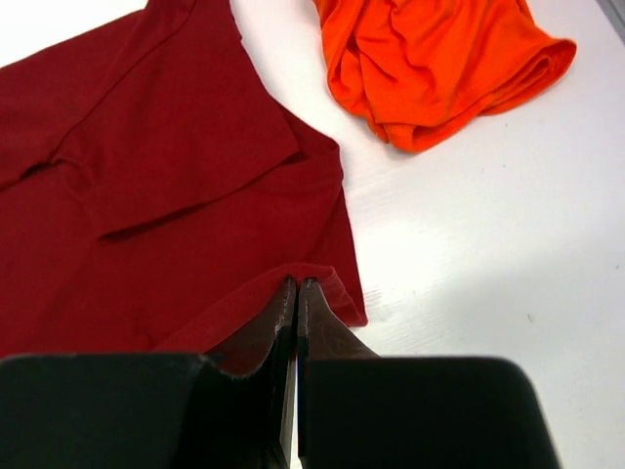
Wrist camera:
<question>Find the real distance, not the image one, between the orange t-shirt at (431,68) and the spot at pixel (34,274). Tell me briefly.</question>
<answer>About 36.2 cm, straight-line.</answer>
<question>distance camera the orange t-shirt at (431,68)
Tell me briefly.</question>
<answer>I'd estimate 31.3 cm.</answer>
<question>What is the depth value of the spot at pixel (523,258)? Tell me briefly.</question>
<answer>It's roughly 30.8 cm from the lens.</answer>
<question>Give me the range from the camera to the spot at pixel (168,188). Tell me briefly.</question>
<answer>Roughly 31.3 cm from the viewpoint.</answer>
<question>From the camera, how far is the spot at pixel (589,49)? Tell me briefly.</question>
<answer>About 35.0 cm.</answer>
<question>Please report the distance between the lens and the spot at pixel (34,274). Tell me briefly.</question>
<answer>Estimated at 30.8 cm.</answer>
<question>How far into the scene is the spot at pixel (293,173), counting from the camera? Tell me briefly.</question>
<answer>About 31.3 cm from the camera.</answer>
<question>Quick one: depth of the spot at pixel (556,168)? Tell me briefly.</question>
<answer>It's roughly 32.5 cm from the lens.</answer>
